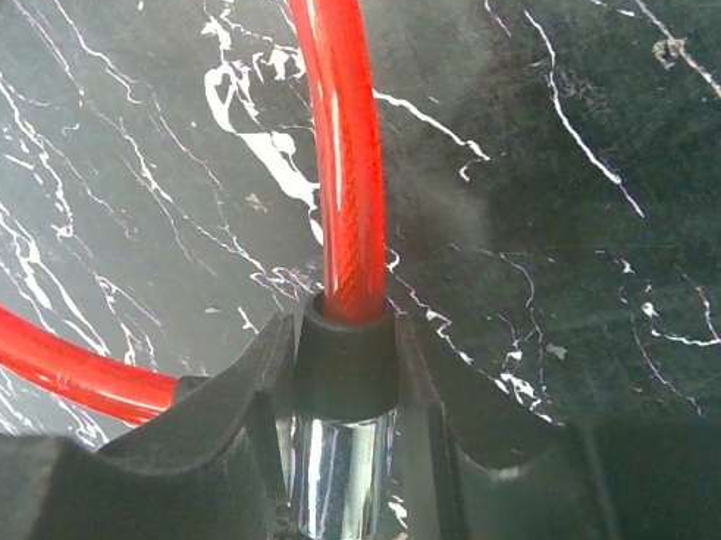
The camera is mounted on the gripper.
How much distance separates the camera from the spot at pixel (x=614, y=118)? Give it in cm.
13.7
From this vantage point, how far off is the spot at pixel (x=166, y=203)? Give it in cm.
23.9
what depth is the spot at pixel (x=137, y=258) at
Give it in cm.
27.3
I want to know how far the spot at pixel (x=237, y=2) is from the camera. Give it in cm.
16.9
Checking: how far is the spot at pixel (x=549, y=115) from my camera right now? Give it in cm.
14.4
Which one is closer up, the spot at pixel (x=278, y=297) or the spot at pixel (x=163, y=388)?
spot at pixel (x=163, y=388)
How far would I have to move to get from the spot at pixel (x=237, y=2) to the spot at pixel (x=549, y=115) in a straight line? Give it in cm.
8.9
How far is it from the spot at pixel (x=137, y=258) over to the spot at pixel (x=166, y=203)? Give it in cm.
4.5
